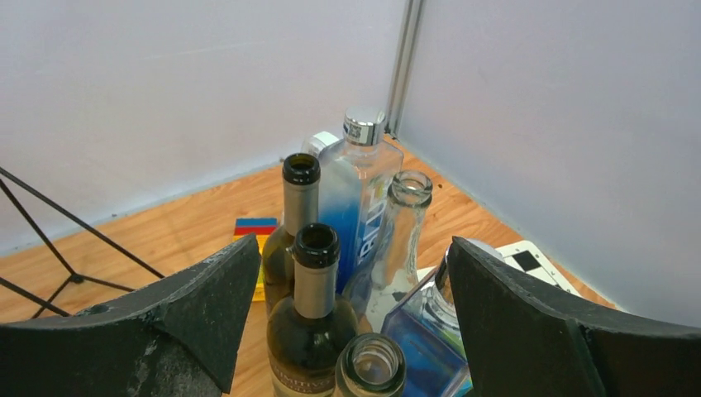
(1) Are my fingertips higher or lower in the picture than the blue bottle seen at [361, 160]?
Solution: lower
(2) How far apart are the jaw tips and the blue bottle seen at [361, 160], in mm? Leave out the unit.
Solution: 159
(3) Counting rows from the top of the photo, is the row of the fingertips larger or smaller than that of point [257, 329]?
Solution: smaller
